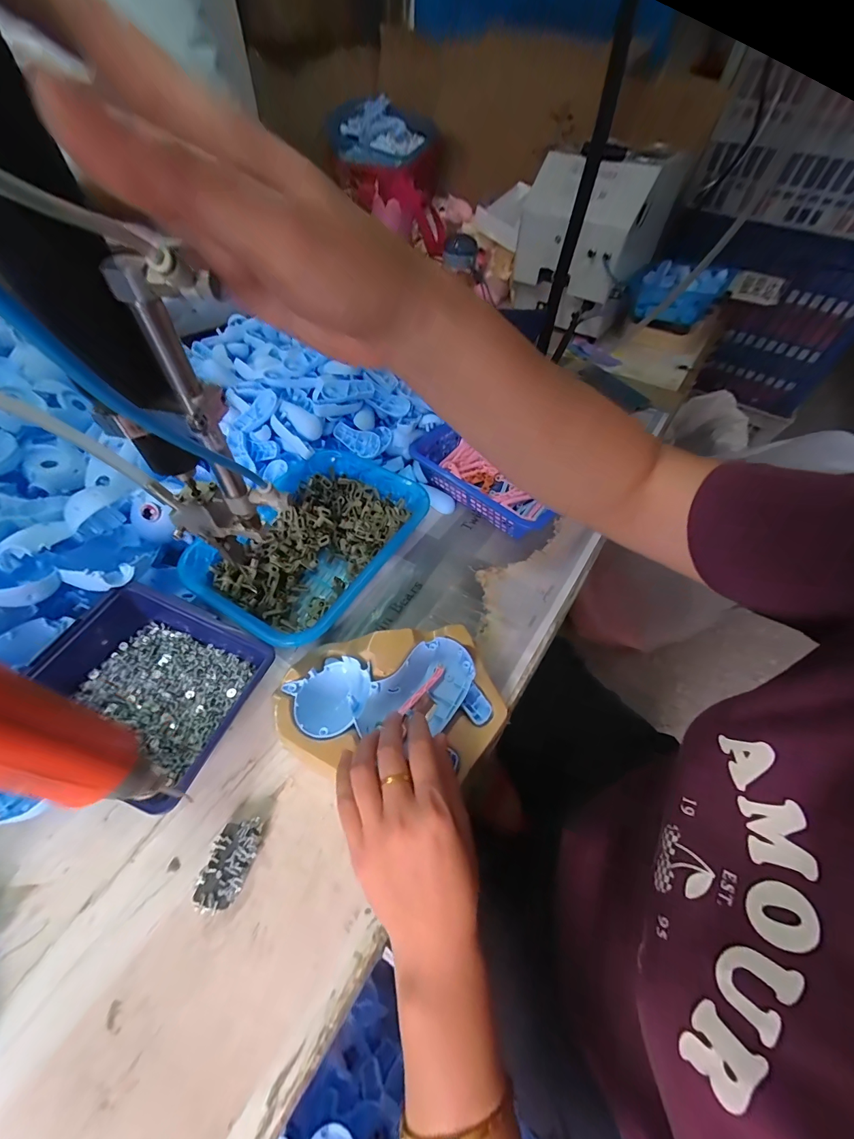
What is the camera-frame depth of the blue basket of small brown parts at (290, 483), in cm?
46.7
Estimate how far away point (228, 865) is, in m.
0.291
